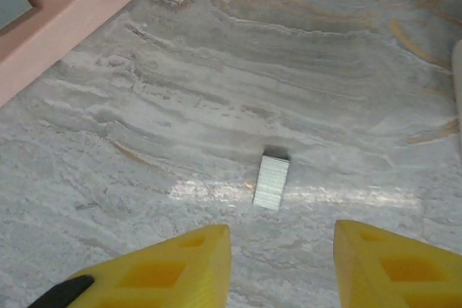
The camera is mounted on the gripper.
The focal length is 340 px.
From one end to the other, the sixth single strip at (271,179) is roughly 0.024 m.
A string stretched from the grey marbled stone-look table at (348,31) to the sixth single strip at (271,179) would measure 0.072 m.
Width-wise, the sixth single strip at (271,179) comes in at 0.012 m.
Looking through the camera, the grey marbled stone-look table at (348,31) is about 0.136 m away.
